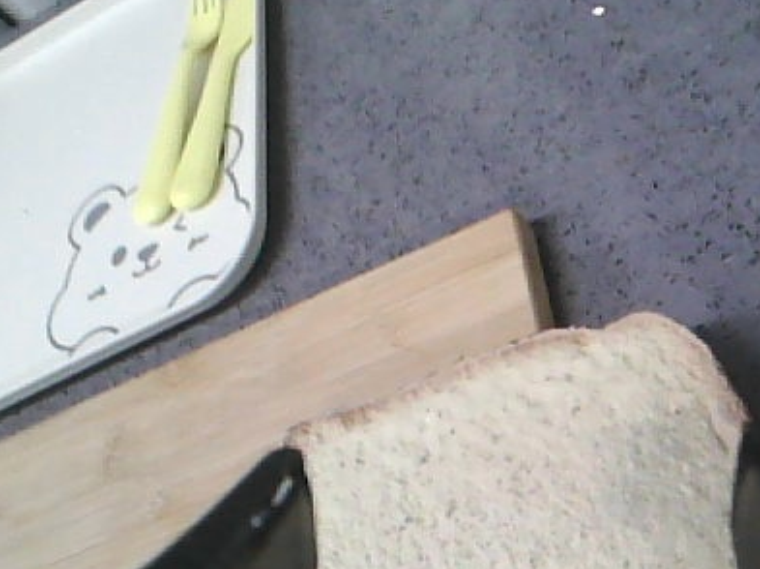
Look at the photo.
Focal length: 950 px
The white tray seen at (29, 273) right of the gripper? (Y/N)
N
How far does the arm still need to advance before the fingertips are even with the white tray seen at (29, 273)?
33.0 centimeters forward.
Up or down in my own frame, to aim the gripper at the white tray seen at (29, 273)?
Down.
